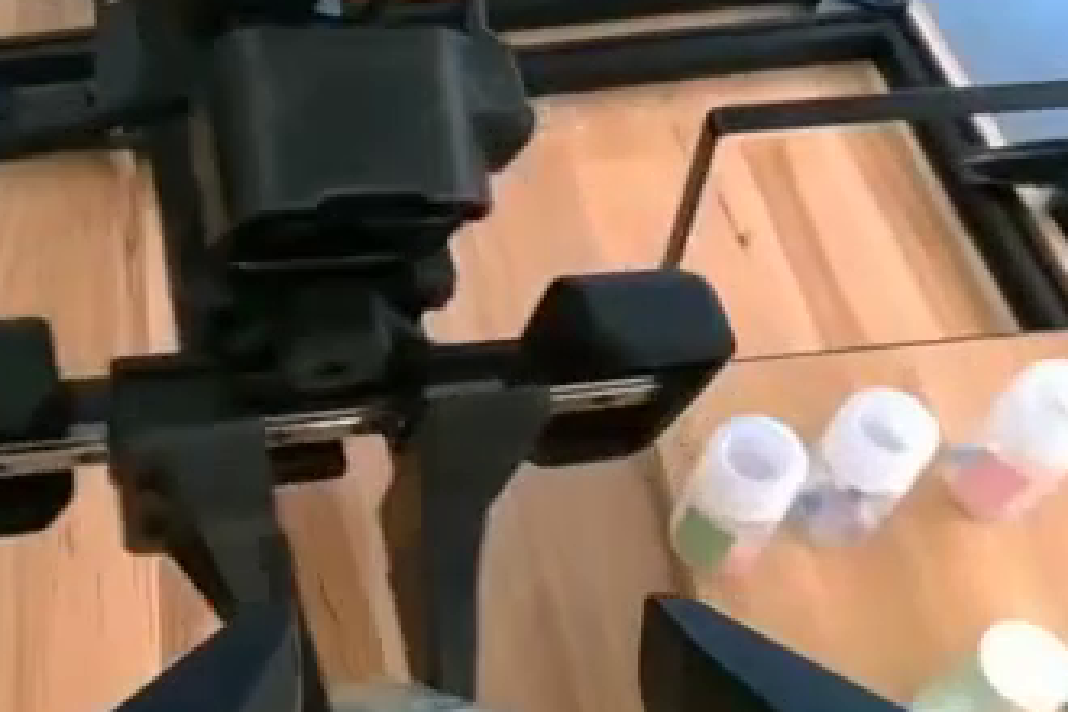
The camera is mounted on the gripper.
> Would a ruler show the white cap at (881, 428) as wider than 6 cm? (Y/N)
N
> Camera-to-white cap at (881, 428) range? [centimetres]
34.3 cm
